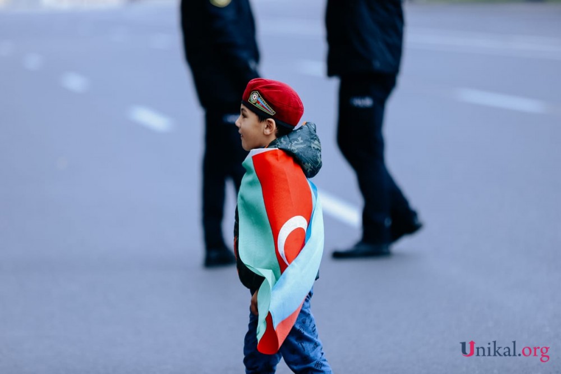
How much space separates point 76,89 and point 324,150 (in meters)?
11.0

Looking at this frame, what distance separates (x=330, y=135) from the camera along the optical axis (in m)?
20.8

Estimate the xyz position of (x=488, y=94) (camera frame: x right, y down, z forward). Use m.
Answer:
(2.48, -1.10, 24.98)

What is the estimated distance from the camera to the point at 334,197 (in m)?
15.5

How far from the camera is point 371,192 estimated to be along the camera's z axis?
466 inches

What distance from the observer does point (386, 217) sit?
1189 centimetres

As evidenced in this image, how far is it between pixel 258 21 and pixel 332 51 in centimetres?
4315

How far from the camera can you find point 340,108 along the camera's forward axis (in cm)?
1181

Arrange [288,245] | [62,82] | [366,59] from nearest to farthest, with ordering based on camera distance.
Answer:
[288,245]
[366,59]
[62,82]

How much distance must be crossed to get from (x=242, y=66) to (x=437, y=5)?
46.2 metres

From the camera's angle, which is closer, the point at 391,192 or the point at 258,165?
the point at 258,165

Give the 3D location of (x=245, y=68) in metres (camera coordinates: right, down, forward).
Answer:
(-0.19, -0.64, 11.40)

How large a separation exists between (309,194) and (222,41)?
199 inches

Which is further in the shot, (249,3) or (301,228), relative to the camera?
(249,3)

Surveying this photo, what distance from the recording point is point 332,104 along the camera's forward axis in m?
24.7

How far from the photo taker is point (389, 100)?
24687 millimetres

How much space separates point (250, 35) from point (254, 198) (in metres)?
5.40

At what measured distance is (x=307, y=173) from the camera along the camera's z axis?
253 inches

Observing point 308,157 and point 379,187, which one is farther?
point 379,187

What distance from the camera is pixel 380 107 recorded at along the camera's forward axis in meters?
11.8

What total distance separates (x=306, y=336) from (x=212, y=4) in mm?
4947

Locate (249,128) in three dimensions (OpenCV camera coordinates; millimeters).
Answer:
(-96, -180, 6484)

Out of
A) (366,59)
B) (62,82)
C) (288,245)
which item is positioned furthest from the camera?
(62,82)
